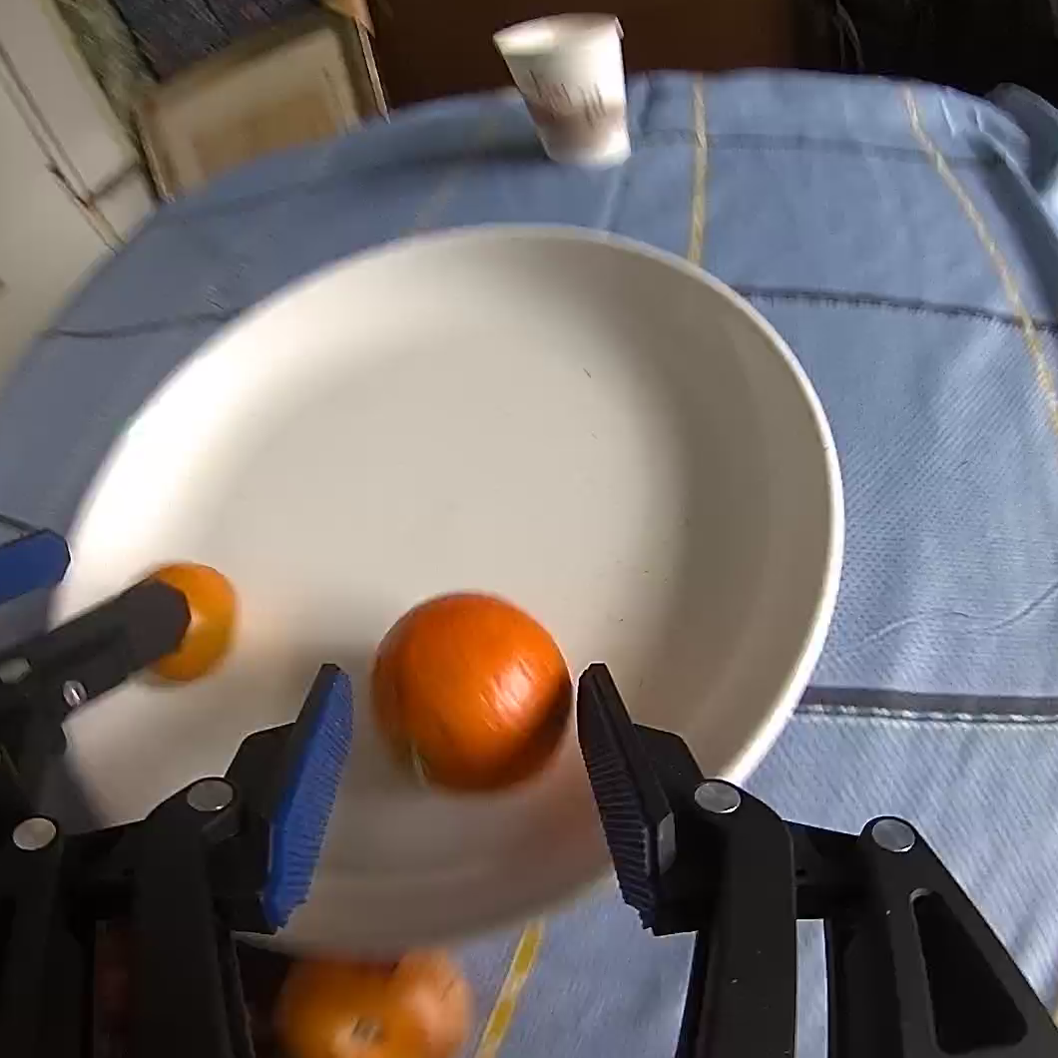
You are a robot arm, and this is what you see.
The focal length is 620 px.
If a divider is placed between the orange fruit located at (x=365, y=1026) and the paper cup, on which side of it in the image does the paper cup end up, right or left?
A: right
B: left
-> A
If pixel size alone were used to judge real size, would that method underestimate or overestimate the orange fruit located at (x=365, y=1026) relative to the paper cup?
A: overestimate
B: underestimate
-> A
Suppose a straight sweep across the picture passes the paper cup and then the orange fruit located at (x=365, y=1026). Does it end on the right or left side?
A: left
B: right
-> A
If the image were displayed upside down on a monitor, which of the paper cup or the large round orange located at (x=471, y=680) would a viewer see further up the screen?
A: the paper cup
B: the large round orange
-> B
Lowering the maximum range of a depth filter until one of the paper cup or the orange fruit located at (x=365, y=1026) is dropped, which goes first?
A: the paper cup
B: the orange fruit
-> A
